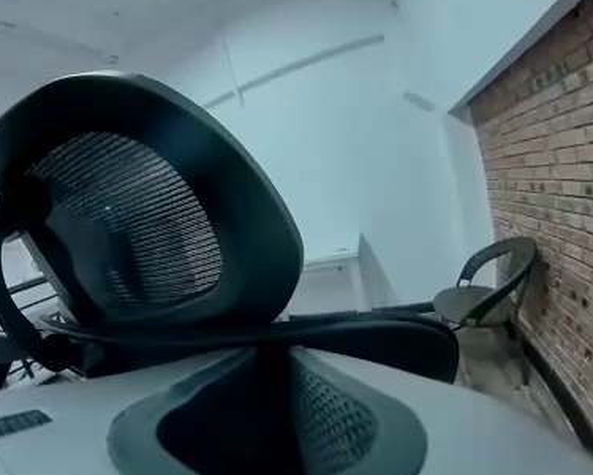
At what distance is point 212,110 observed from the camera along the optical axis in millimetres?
1965

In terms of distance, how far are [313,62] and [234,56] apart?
2.429 feet

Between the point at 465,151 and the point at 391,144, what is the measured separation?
0.525 metres

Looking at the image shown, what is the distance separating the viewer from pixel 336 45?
1.557 m

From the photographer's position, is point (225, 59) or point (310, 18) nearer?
point (310, 18)

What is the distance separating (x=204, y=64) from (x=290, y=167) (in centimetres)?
135.1

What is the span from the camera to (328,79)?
5.426ft

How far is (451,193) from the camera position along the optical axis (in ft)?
5.305

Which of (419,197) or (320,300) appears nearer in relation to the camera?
(419,197)

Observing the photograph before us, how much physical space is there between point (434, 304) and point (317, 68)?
1.846 meters

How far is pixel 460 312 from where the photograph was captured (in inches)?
40.96

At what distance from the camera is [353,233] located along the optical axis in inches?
70.78

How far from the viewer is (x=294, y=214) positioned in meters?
1.988

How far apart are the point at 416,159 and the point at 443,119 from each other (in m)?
0.339

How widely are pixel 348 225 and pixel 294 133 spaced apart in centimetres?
85.7

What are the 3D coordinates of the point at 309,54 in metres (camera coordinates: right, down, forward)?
(0.128, -1.461, 1.627)

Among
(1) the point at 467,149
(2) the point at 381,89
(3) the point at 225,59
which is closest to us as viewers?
(1) the point at 467,149

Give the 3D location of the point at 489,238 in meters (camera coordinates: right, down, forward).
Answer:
(1.357, 0.012, 1.449)

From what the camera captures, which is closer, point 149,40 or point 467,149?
point 467,149

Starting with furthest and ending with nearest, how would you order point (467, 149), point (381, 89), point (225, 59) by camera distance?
point (225, 59) > point (381, 89) > point (467, 149)

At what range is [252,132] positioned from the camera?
6.295 feet

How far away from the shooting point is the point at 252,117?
1887 mm

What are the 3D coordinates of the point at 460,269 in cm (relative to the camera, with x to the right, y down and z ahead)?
(130.6, 26.0, 170.9)
